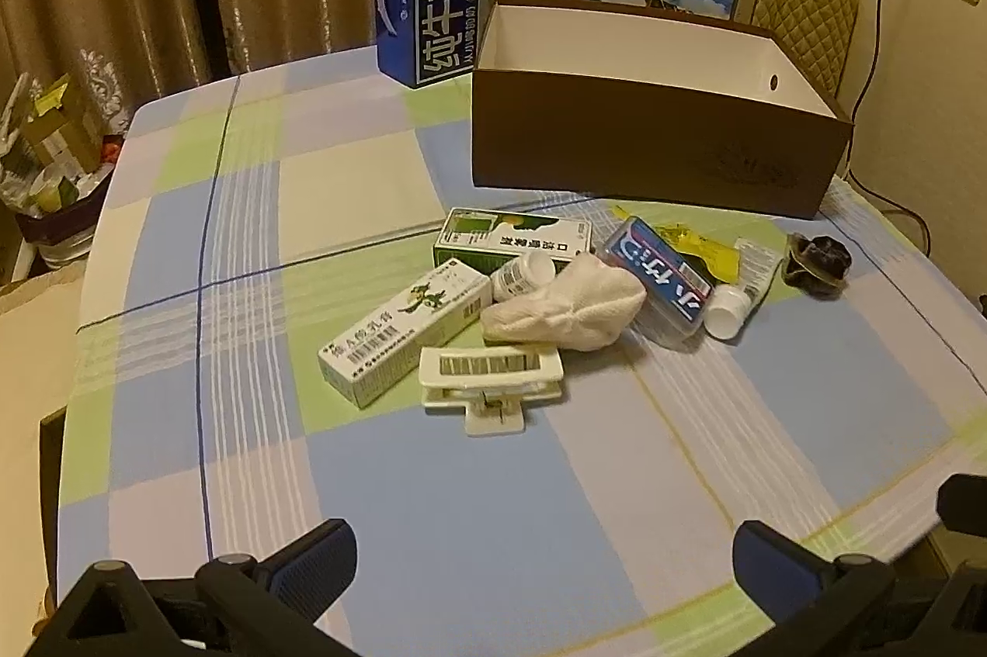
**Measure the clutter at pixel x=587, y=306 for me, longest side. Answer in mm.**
81

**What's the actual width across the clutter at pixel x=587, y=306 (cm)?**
4.9

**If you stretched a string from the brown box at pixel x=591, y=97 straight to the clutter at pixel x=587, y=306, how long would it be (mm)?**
207

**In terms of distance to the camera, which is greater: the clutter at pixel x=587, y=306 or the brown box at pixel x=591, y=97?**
brown box

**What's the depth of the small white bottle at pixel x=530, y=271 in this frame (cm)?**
38.3

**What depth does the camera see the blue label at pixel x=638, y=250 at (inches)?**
15.1

